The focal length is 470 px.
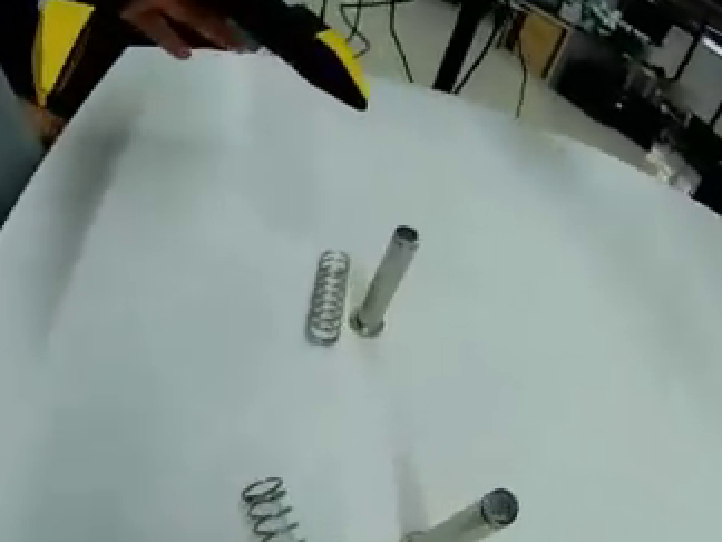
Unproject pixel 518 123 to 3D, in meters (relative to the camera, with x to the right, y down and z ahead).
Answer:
(0.204, -0.193, 0.566)

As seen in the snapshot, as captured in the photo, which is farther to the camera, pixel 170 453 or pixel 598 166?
pixel 598 166

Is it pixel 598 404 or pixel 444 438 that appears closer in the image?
pixel 444 438

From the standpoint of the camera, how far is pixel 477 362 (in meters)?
0.233

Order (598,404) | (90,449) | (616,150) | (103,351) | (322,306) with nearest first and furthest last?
(90,449) < (103,351) < (322,306) < (598,404) < (616,150)

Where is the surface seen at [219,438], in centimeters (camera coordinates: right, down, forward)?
(-5.2, 6.1, 16.1)

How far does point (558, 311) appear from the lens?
0.291m

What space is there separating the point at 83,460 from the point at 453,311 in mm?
195

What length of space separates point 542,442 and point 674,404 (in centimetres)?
14.8

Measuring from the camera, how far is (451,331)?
0.242m

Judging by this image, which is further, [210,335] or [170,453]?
[210,335]

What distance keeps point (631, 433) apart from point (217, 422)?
0.757 ft

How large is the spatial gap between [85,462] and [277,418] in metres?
0.076

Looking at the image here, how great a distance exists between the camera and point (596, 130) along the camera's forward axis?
12.650 ft

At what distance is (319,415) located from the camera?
18.2cm

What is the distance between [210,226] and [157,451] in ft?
0.435

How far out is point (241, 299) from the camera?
21.4cm

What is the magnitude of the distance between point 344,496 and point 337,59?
0.204 meters

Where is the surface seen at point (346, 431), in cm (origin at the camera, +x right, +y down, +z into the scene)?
(-0.5, 6.3, 18.0)

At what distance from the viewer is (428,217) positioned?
1.041 feet

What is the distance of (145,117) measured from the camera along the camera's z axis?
32.2cm

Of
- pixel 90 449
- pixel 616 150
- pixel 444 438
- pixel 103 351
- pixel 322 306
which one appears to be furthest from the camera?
pixel 616 150

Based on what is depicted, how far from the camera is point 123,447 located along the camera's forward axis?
0.145m
